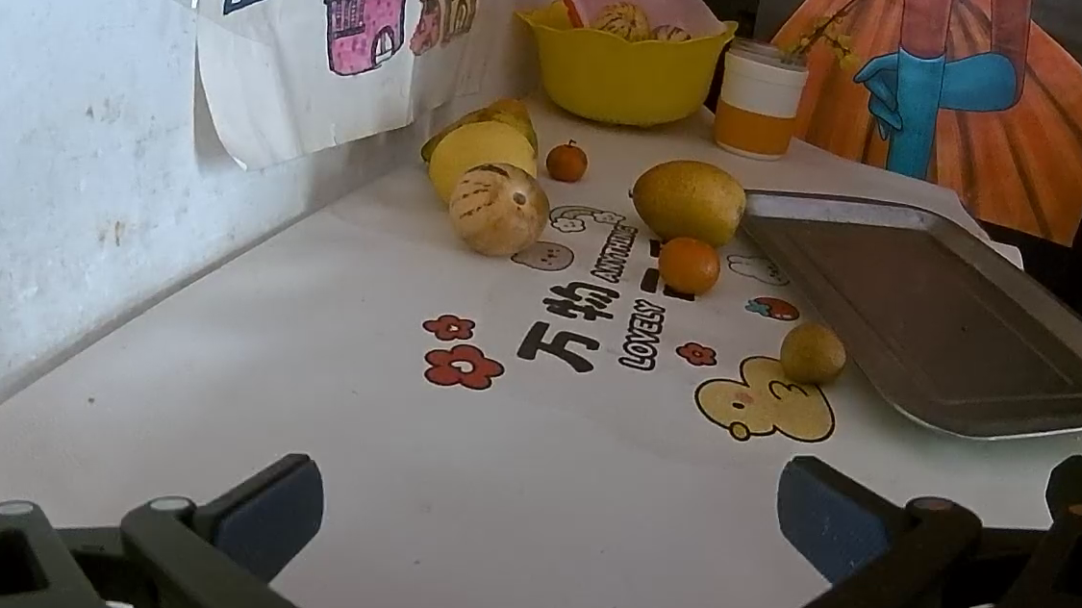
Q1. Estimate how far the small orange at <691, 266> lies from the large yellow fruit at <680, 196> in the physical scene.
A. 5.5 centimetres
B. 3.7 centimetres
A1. A. 5.5 centimetres

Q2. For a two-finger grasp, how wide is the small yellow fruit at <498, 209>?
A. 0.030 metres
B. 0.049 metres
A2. B. 0.049 metres

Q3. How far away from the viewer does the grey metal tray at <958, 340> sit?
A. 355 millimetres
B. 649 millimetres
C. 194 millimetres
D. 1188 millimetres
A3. A. 355 millimetres

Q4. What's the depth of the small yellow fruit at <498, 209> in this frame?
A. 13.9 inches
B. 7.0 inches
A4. A. 13.9 inches

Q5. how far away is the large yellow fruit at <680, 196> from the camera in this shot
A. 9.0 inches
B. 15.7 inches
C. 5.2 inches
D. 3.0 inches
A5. B. 15.7 inches

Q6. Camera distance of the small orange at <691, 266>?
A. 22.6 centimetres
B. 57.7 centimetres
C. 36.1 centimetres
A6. C. 36.1 centimetres

